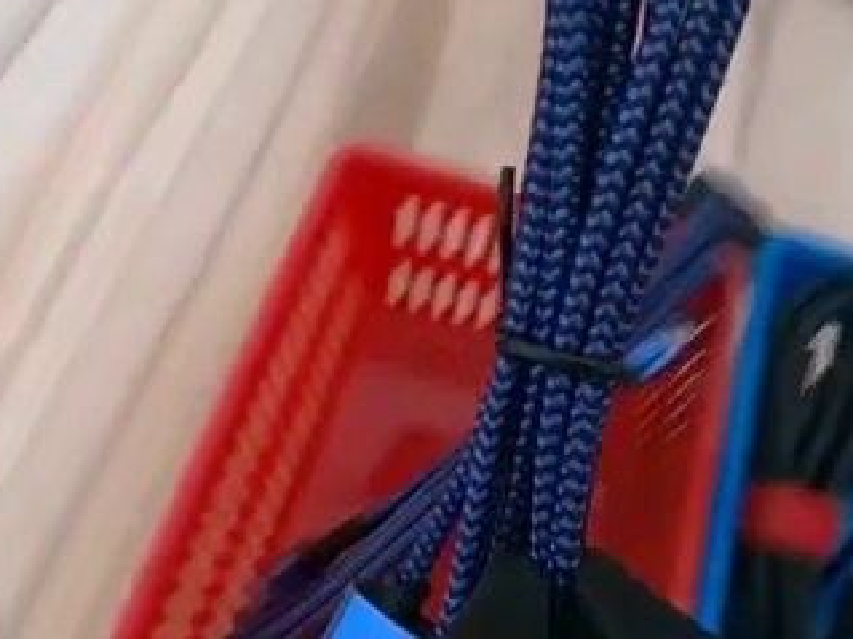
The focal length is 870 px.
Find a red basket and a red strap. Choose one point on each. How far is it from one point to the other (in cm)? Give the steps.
Red basket: at (351, 394), depth ≈ 26.0 cm
Red strap: at (790, 517), depth ≈ 20.9 cm
Offset in the image plane ≈ 11.8 cm
Depth offset = 26.0 - 20.9 = 5.1 cm
Total distance = √(offset in the image plane² + depth offset²) = √(11.8² + 5.1²) = 12.9 cm
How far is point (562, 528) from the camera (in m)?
0.101
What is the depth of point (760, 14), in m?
0.353
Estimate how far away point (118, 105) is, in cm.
29.7
